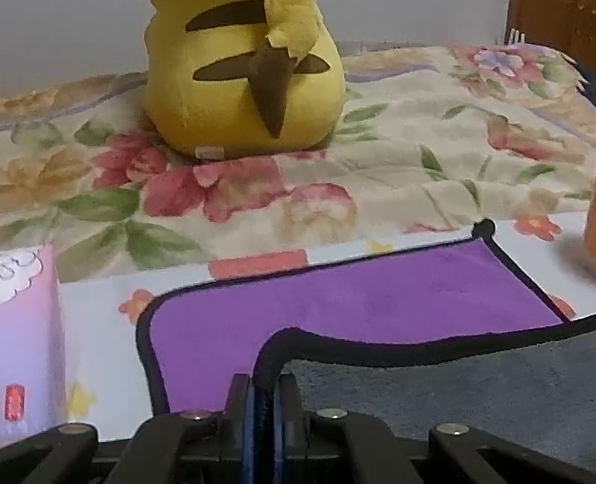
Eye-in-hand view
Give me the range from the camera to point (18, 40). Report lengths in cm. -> 132 centimetres.
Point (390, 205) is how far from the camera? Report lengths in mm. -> 550 millimetres.
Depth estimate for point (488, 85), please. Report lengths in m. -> 0.90 metres.
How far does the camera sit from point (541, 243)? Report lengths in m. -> 0.47 metres.
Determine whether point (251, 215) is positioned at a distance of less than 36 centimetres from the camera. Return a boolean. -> False
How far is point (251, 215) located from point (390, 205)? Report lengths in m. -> 0.14 metres.
